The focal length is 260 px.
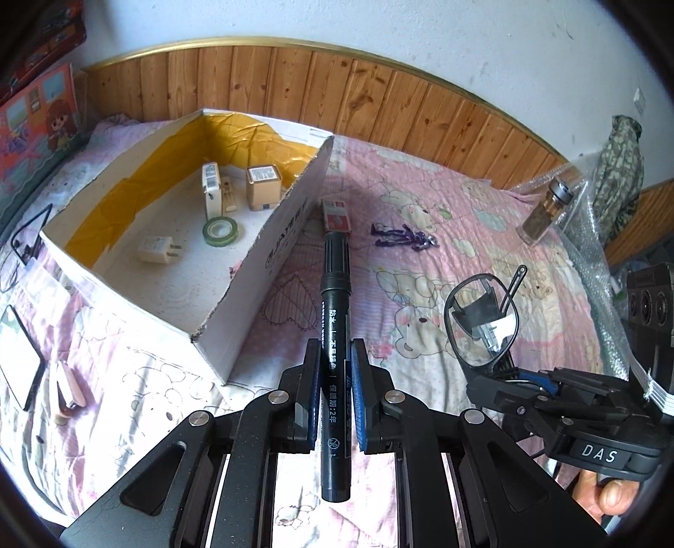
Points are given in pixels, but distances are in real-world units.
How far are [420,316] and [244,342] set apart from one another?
0.691ft

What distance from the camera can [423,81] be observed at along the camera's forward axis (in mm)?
448

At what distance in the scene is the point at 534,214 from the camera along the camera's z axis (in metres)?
0.48

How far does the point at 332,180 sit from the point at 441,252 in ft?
0.74

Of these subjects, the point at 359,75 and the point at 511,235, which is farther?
the point at 511,235

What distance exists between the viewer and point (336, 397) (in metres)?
0.10

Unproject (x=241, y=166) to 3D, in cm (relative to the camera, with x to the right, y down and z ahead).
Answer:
(-15.0, -18.4, 37.8)

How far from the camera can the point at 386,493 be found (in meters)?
0.18

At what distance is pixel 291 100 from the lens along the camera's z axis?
50.3cm

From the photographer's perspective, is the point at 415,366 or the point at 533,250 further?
the point at 533,250

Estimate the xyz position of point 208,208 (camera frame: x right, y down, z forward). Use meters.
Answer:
(-0.166, -0.094, 0.308)

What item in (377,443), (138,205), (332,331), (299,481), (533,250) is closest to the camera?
(377,443)

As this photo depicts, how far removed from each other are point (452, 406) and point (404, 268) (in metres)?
0.19

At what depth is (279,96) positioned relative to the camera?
49.3 cm

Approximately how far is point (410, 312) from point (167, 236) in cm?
33.6

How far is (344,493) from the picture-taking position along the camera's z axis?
0.282 feet

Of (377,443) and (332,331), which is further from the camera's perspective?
(332,331)

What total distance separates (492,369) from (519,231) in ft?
1.84

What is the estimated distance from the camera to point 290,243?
0.955 ft

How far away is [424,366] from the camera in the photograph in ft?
0.89

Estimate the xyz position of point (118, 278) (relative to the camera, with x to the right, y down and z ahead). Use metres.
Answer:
(-0.268, -0.001, 0.243)

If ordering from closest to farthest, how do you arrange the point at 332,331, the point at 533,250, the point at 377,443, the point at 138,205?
the point at 377,443 < the point at 332,331 < the point at 138,205 < the point at 533,250

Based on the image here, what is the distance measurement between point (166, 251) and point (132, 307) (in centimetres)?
17.2
